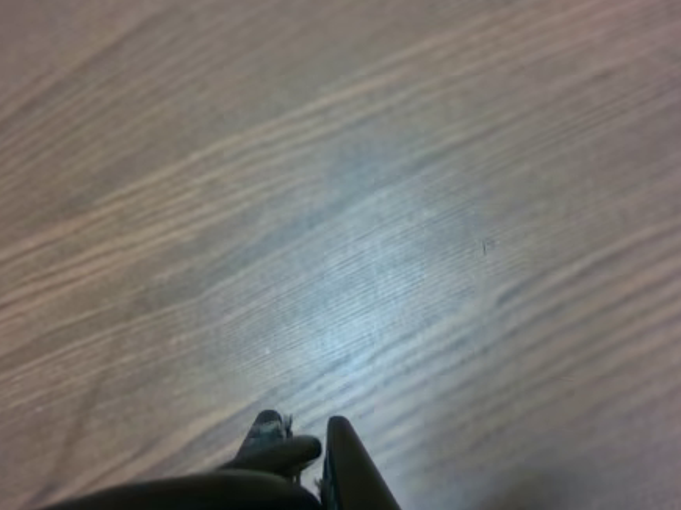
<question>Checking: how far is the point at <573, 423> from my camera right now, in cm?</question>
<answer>Around 27.7 cm.</answer>
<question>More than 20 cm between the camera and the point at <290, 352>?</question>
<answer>Yes.</answer>
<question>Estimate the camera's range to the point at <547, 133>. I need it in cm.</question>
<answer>Around 30.9 cm.</answer>
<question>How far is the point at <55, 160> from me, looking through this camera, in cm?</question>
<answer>Around 35.4 cm.</answer>
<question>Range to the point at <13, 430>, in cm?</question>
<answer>Around 32.0 cm.</answer>
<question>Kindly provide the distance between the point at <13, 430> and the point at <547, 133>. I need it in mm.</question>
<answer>Around 386 mm.</answer>
